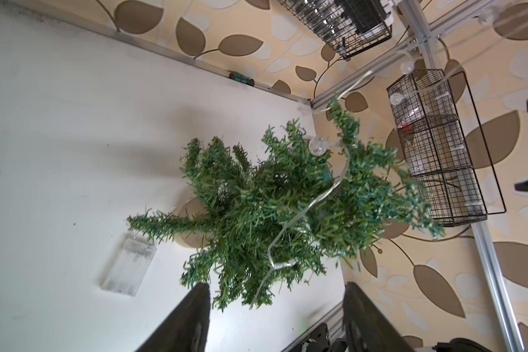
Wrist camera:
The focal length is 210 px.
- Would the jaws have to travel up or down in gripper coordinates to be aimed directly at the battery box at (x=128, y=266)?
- Go down.
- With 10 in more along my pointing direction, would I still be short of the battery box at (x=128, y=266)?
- no
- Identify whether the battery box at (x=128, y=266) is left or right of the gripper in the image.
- Pretty sure it's left.
